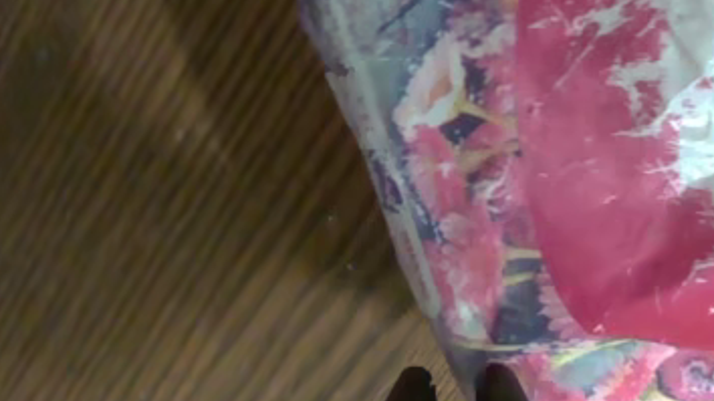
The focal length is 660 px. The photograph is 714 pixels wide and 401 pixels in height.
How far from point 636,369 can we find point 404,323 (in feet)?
0.19

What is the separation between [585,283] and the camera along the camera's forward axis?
85 millimetres

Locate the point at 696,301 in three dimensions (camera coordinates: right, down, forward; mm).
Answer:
(46, 14, 84)

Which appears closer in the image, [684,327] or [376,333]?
[684,327]

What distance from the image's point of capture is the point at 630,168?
8.1 centimetres

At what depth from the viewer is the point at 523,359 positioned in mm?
91

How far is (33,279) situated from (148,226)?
0.03m

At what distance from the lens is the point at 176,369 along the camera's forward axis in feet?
0.48

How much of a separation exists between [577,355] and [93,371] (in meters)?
0.10

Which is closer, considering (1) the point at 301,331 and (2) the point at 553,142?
(2) the point at 553,142

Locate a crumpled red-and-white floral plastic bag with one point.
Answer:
(656, 105)

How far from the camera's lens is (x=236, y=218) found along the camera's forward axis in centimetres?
13.9

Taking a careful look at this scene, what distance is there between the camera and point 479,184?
83 mm

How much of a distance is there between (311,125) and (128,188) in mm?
39

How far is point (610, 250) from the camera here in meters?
0.08

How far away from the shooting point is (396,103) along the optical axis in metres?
0.08

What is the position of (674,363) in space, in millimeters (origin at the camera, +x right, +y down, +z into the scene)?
(47, 24, 93)
